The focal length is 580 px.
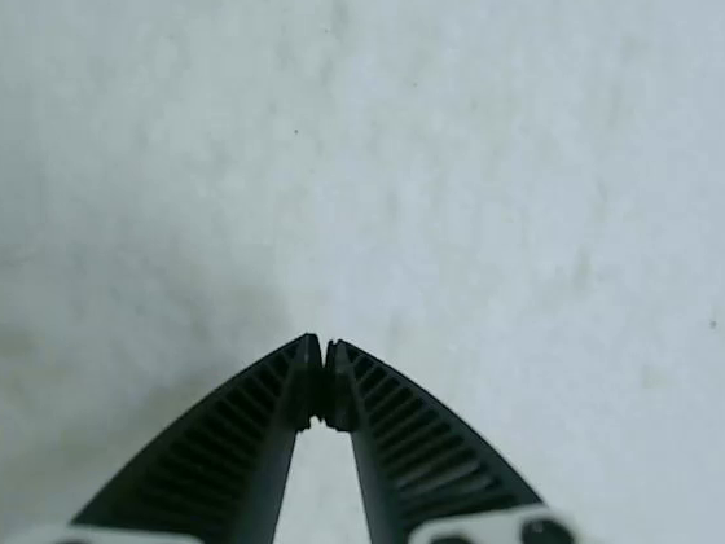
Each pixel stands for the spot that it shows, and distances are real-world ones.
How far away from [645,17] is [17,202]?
0.202m

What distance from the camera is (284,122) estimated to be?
0.158m

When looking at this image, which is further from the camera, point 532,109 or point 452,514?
point 532,109

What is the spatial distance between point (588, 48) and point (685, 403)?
135 millimetres

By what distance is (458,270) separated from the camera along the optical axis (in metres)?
0.179

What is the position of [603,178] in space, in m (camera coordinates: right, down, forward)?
(0.082, -0.032, 0.200)

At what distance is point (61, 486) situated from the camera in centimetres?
13.8

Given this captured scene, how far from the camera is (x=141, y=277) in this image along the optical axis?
145 mm

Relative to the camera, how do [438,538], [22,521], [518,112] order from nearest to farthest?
[438,538], [22,521], [518,112]

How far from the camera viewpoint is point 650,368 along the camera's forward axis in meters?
0.213

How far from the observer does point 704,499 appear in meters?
0.224

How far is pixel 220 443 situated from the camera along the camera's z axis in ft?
0.322

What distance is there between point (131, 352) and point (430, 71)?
11.4cm

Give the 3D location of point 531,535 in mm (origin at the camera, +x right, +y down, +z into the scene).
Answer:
(23, 36, 78)

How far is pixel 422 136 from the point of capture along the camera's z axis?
0.572 ft

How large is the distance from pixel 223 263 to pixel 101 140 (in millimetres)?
41

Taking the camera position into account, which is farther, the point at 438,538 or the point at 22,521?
the point at 22,521

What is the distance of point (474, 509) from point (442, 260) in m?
0.100

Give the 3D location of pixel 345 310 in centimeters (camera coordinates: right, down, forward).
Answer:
(-0.5, 1.1, 16.5)

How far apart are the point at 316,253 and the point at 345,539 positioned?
0.275ft

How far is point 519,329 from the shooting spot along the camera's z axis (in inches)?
7.44

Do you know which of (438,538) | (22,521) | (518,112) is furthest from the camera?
(518,112)

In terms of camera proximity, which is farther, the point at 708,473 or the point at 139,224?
the point at 708,473
